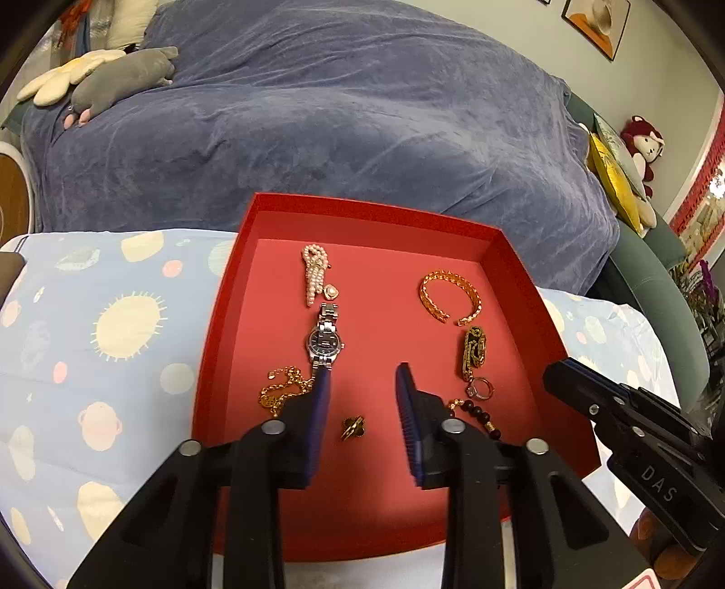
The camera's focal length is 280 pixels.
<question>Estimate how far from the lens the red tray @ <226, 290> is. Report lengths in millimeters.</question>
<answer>153</answer>
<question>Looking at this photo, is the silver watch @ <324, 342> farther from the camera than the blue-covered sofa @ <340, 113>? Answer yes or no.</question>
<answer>no</answer>
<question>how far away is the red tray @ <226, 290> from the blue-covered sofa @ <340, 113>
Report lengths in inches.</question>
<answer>23.0</answer>
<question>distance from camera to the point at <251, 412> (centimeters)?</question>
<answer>15.0</answer>
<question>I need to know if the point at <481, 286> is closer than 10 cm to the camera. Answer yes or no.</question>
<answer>no</answer>
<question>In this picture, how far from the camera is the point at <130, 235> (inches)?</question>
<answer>7.9</answer>
